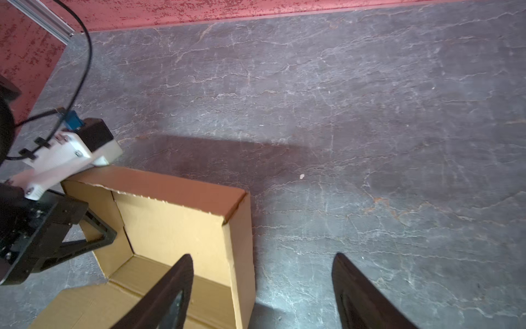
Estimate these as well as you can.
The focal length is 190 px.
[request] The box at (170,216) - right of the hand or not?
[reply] No.
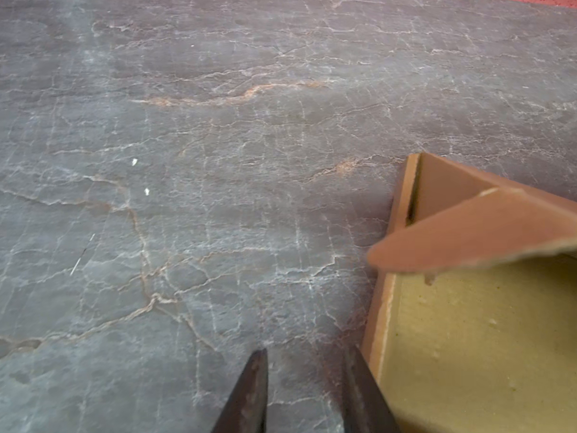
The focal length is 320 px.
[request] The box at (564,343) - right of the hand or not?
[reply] Yes.
